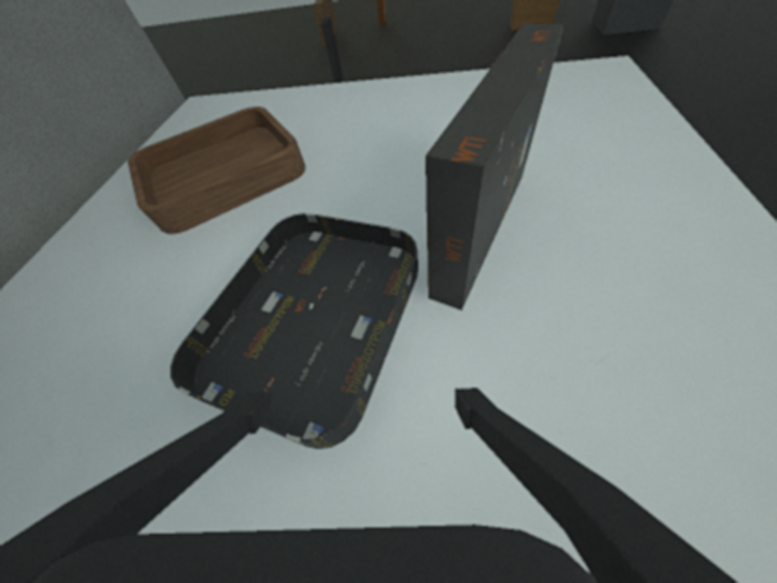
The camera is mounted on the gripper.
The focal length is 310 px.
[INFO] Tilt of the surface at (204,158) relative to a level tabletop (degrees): 1
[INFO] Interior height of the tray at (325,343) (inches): 0.9
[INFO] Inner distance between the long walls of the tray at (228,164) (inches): 5.5
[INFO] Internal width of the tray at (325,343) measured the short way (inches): 5.4
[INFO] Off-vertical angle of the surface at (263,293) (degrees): 90
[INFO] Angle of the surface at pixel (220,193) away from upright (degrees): 1
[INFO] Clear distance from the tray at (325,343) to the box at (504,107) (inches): 0.6
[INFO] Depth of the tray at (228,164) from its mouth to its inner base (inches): 1.0
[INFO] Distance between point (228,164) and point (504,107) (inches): 14.1
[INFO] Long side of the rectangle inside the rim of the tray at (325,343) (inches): 6.9
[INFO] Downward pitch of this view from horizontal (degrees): 54
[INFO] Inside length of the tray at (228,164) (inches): 6.5
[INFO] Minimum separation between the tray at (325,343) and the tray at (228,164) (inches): 3.6
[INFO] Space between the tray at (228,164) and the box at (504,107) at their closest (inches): 8.4
